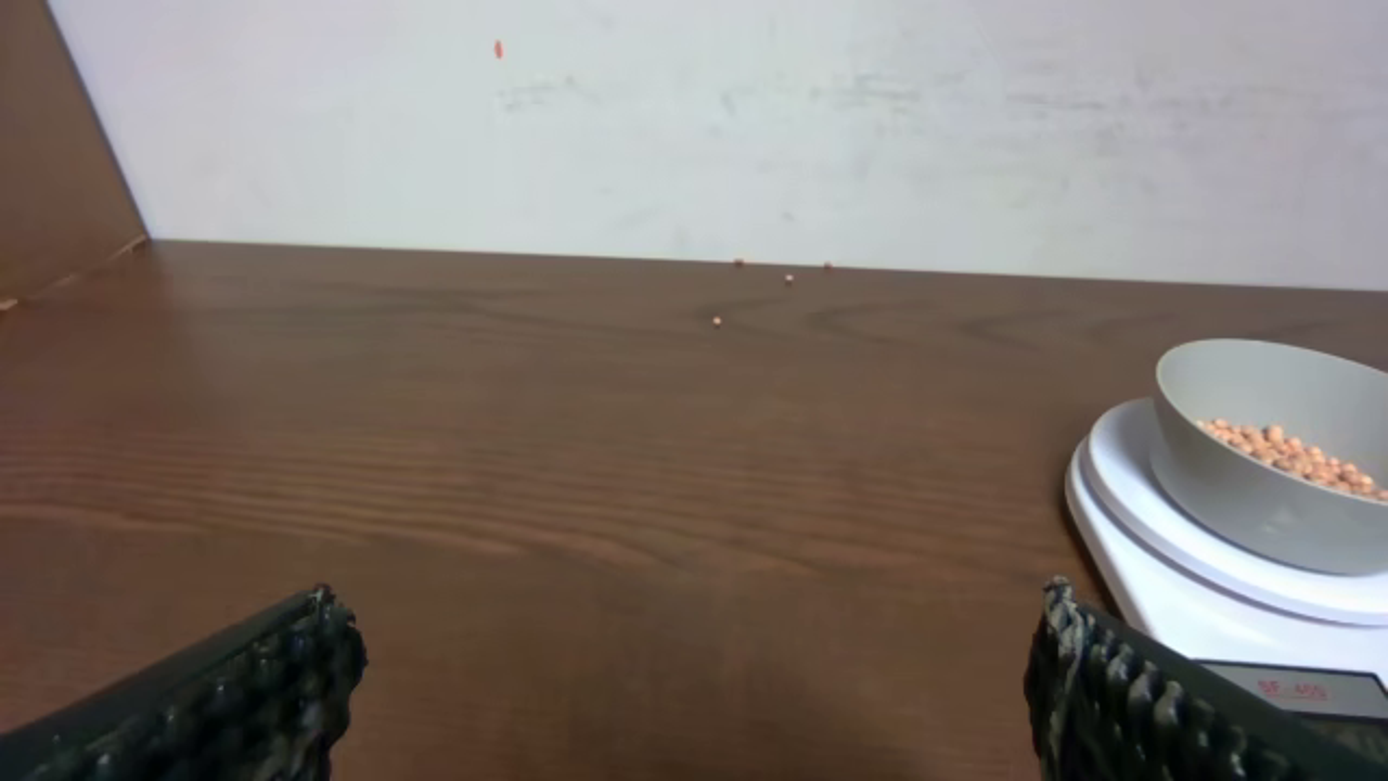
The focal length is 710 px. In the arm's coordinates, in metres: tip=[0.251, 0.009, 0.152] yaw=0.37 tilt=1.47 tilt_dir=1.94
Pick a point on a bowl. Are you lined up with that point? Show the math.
Bowl: at (1248, 482)
Going straight down, the gripper lands: below the image
Gap right in the image ≈ 0.205 m
Gap up in the image ≈ 0.139 m
Image right, in the arm's axes = (cos(yaw), sin(yaw)) = (cos(0.37), sin(0.37)) = (0.932, 0.362)
Image up, in the arm's axes = (-sin(yaw), cos(yaw)) = (-0.362, 0.932)
Move = gap right × image right + gap up × image up = 0.205 × (0.932, 0.362) + 0.139 × (-0.362, 0.932) = (0.141, 0.204) m
Goal = tip + move = (0.251, 0.009) + (0.141, 0.204) = (0.392, 0.213) m
Distance to move = √(0.141² + 0.204²) = 0.248 m
Lined up (within 0.02 m)? 0.248 ≥ 0.02, so no
